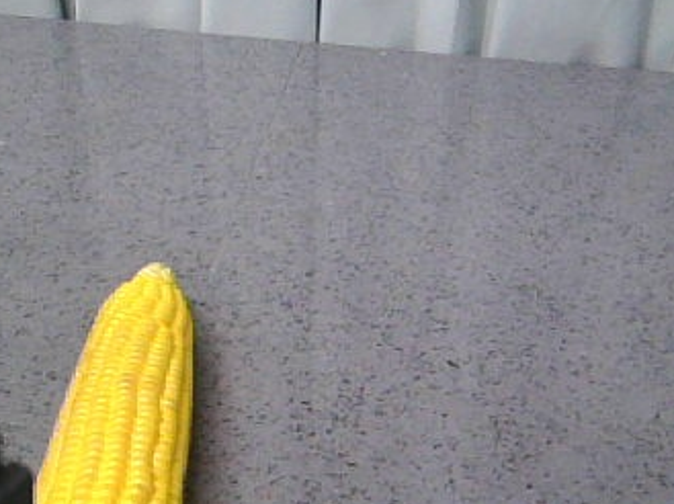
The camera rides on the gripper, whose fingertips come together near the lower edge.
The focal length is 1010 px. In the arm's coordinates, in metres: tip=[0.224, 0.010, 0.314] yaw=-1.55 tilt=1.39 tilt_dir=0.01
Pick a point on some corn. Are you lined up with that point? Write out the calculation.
Corn: pixel (117, 453)
Spot straight below the gripper: below the picture
Offset right in the picture ≈ -0.074 m
Offset up in the picture ≈ 0.166 m
Picture right, in the arm's axes = (cos(yaw), sin(yaw)) = (cos(-1.55), sin(-1.55)) = (0.021, -1.000)
Picture up, in the arm's axes = (-sin(yaw), cos(yaw)) = (1.000, 0.021)
Move = offset right × picture right + offset up × picture up = -0.074 × (0.021, -1.000) + 0.166 × (1.000, 0.021) = (0.164, 0.077) m
New position = tip + move = (0.224, 0.010) + (0.164, 0.077) = (0.388, 0.087) m
Length of the move = √(0.164² + 0.077²) = 0.181 m
Lined up (within 0.02 m)? 0.181 ≥ 0.02, so no
